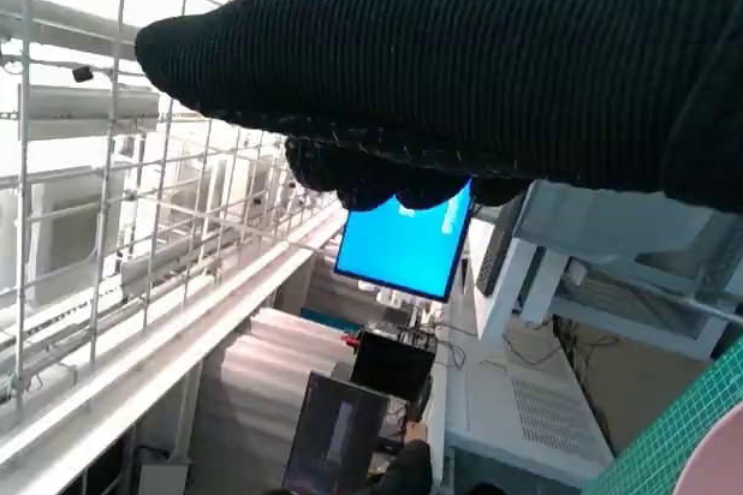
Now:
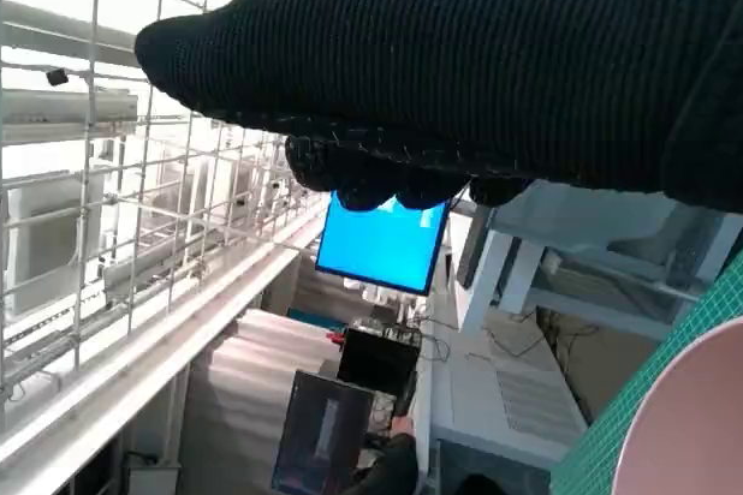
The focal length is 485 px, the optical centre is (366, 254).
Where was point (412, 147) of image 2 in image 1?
on the gripper
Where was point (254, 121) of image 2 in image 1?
on the gripper
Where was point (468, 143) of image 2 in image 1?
on the gripper
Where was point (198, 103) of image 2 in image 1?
on the gripper
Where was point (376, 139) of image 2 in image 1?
on the gripper
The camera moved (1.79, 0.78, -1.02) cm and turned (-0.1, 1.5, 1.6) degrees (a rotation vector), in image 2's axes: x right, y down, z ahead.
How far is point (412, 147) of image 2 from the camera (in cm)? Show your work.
Match in image 1: it moves with the camera, so can't triangulate
Depth by eye ≈ 7.1 cm
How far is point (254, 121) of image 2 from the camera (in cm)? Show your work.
Match in image 1: it moves with the camera, so can't triangulate
Depth by eye ≈ 7.8 cm
